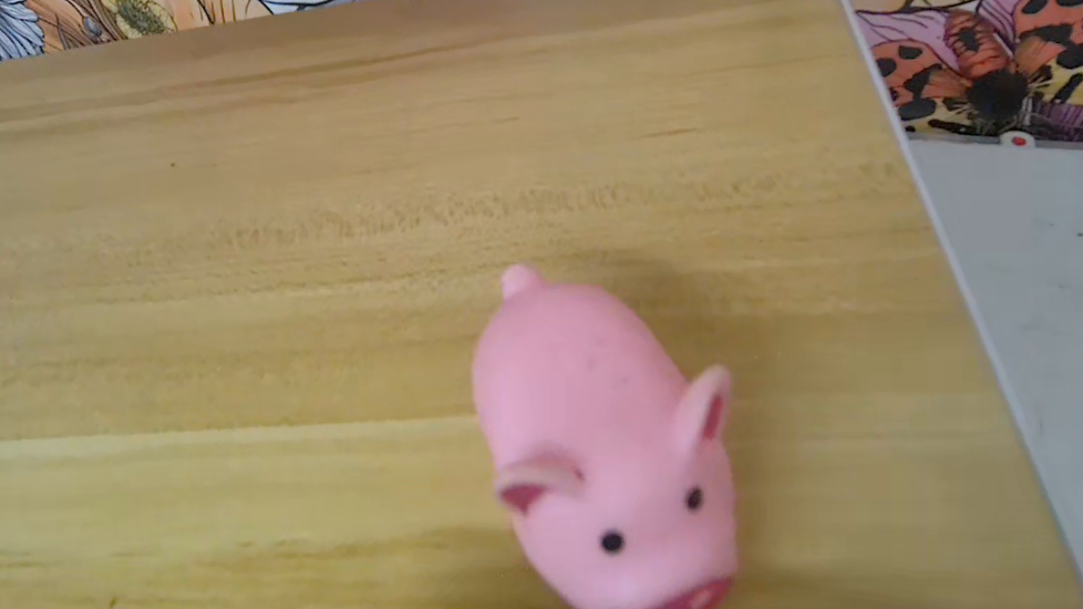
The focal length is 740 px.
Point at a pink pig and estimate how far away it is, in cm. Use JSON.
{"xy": [646, 472], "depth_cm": 9.5}
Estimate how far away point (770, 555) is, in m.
0.106
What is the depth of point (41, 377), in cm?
15.9
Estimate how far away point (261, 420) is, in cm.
13.9
